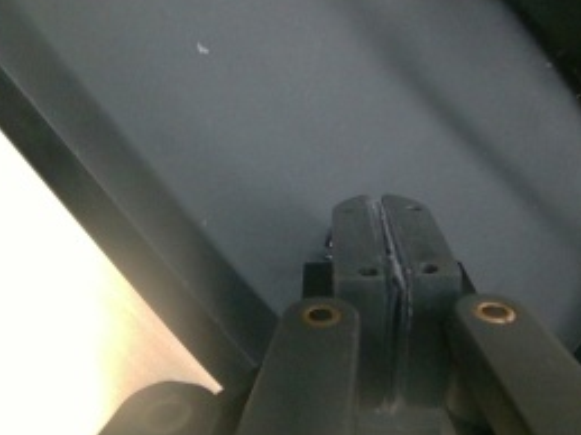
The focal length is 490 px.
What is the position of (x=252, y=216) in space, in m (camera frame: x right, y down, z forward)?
(-0.013, 0.000, 0.170)

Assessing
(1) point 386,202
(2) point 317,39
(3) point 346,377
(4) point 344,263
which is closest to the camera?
(3) point 346,377

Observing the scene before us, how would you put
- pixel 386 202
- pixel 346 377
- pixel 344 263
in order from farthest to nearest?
pixel 386 202 > pixel 344 263 > pixel 346 377

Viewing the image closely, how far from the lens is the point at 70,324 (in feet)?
0.57

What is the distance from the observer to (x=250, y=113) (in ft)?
0.56

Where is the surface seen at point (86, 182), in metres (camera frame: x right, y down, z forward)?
(-0.069, -0.012, 0.172)

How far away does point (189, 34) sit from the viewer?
17.0 centimetres

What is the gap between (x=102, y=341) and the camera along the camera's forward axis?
173 mm

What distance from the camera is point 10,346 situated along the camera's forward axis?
0.17 meters

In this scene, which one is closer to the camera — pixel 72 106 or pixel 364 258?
pixel 364 258

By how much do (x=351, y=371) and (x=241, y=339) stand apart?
0.374 ft

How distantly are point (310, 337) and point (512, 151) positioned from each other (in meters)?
0.13

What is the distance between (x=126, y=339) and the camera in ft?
0.57

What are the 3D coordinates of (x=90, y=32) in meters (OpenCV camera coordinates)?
(-0.068, -0.064, 0.172)

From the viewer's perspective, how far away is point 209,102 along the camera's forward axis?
0.17 metres

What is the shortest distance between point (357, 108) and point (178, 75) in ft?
0.21

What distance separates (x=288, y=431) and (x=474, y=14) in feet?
0.52

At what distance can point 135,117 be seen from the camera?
17.1 centimetres

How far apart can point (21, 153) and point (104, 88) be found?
0.03 meters

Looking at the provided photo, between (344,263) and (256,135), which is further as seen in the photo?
(256,135)

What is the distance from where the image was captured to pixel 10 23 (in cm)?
17.4

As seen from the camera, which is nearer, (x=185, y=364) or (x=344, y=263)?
(x=344, y=263)

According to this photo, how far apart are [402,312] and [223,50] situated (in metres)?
0.12
